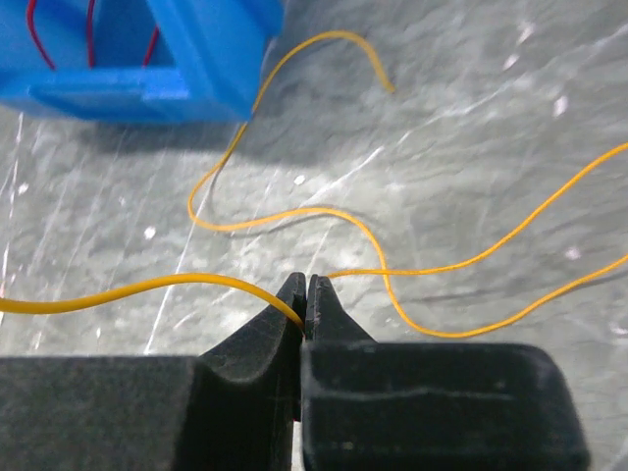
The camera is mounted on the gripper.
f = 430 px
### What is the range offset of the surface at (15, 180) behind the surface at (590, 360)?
123 millimetres

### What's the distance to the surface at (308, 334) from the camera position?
94 millimetres

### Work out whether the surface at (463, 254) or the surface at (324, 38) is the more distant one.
the surface at (324, 38)

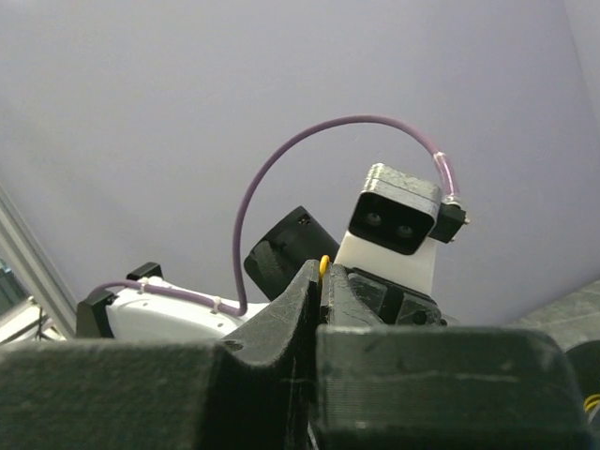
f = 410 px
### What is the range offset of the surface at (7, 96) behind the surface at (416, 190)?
465 millimetres

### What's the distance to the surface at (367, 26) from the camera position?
679 millimetres

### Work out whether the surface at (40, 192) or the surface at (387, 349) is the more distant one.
the surface at (40, 192)

